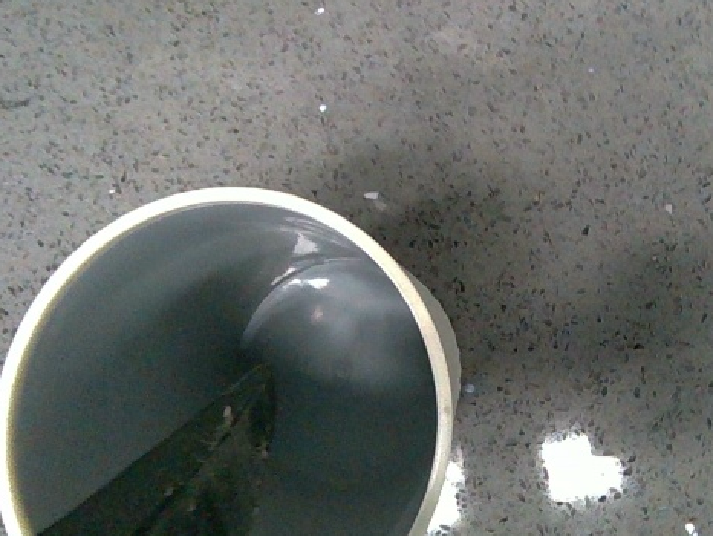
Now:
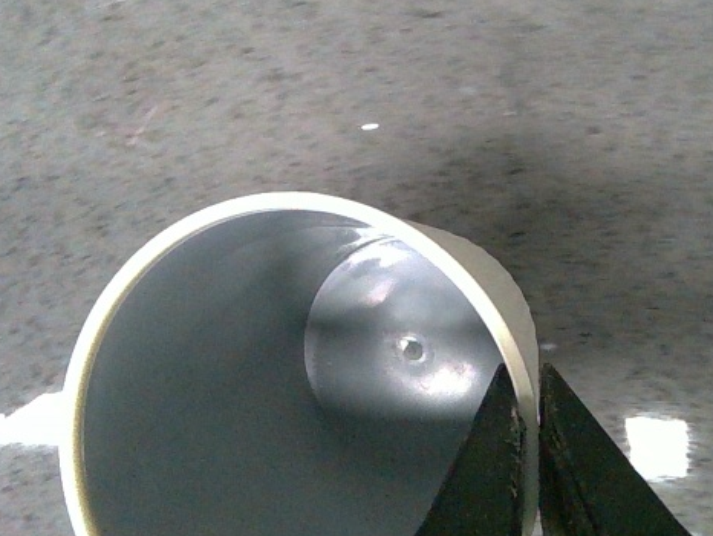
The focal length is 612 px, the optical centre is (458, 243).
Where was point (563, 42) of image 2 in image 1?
[155, 109]
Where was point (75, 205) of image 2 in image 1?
out of view
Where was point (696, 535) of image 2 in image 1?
out of view
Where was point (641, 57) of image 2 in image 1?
[233, 111]
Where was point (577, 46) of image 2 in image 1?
[169, 111]
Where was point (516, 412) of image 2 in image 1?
on the gripper
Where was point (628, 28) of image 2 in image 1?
[216, 85]
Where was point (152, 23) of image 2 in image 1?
out of view
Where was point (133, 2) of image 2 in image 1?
out of view
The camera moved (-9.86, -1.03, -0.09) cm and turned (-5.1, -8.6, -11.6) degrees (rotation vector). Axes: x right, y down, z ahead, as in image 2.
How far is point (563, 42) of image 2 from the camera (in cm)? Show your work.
In image 1: (155, 109)
Lens distortion: small
Without the rotation = (155, 109) rotated by (5.1, 8.6, 11.6) degrees = (292, 12)
Disparity in x = 292 - 563 = -271 px
Pixels from centre = 292 - 458 = -166 px
Depth = (focal length * move right - pixels from centre * move ahead) / disparity = (612 * (-9.86) - (-166) * (-0.09)) / (-271) = (-6034.32 - 14.94) / (-271) = -6049.26 / (-271) = 22.3 cm
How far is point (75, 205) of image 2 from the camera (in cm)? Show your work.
In image 1: out of view, so can't triangulate
Depth ≈ 25.1 cm
